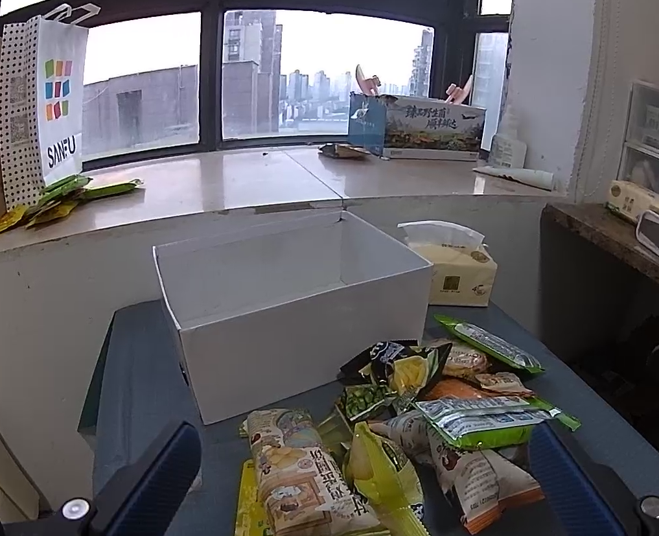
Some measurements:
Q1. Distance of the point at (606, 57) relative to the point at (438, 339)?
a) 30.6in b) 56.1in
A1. a

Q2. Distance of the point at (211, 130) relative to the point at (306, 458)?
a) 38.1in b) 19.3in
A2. a

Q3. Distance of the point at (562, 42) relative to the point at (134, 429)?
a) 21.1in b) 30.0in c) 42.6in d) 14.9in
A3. c

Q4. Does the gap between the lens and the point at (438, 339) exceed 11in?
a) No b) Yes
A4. b

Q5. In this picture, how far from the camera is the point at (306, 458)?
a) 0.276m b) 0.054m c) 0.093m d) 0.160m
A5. a

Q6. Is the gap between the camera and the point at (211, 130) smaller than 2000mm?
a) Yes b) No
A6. a

